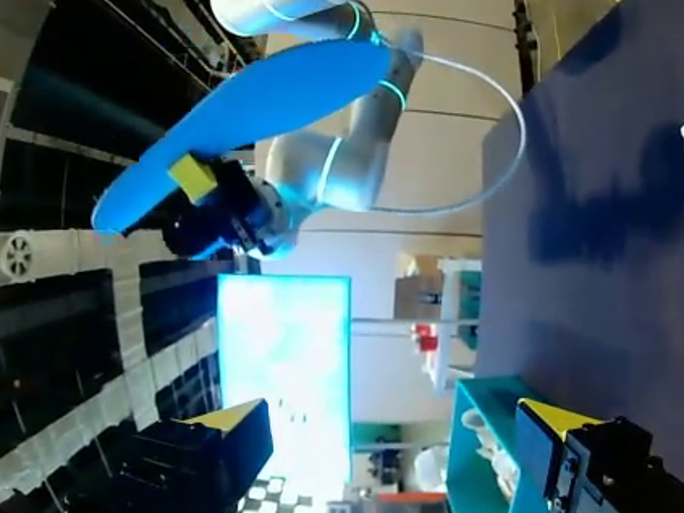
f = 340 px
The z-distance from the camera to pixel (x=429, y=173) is 2.11 meters.
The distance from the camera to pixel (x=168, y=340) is 5.30 meters.
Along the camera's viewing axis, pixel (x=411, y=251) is 2.26 meters out.
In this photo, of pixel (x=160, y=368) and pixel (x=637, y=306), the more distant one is pixel (x=160, y=368).
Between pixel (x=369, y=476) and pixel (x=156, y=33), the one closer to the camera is pixel (x=156, y=33).
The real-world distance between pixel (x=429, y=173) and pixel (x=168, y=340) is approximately 5.19 meters.
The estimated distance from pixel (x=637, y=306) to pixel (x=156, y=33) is 6.08 meters.
